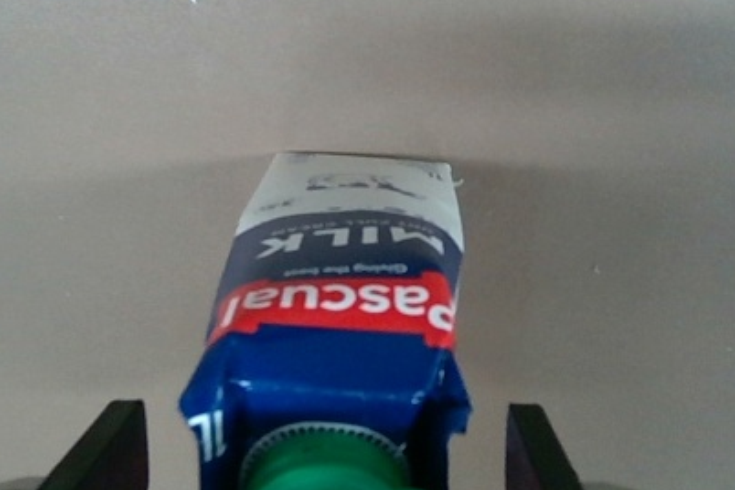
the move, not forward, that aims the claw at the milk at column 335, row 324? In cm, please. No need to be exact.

right: 0 cm; up: 4 cm

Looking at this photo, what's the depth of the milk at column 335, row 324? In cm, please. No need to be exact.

14 cm

